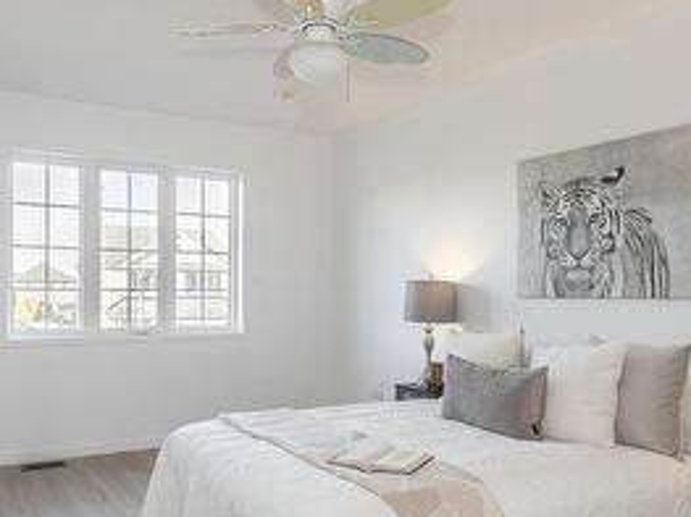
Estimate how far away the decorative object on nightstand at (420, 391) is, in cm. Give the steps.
Edges: (394, 391), (442, 391)
Real span ≈ 30.9 cm
Span in pixels = 442 − 394 = 48 px
Focal length ≈ 690 px
Depth = focal length × real span / span in pixels = 690 × 30.9 / 48 = 444.2 cm
